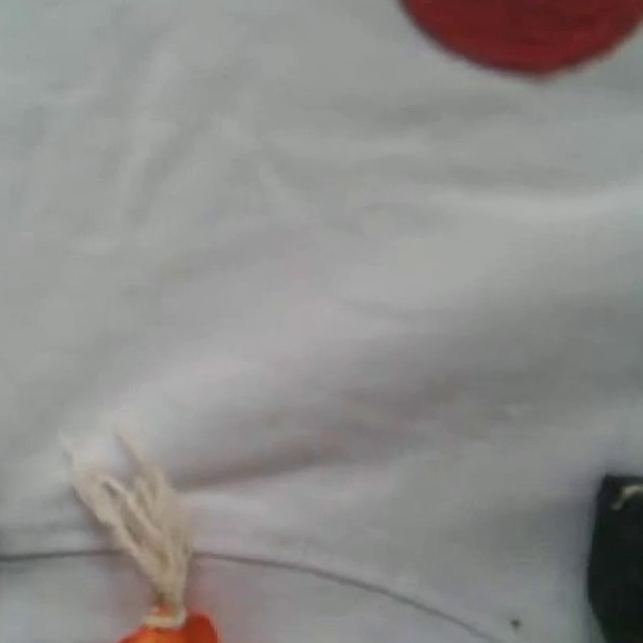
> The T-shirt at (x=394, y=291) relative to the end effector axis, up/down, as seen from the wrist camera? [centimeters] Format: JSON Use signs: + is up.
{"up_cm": 3.9}
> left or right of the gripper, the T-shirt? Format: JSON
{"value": "right"}
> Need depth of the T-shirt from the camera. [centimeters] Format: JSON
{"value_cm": 10.5}
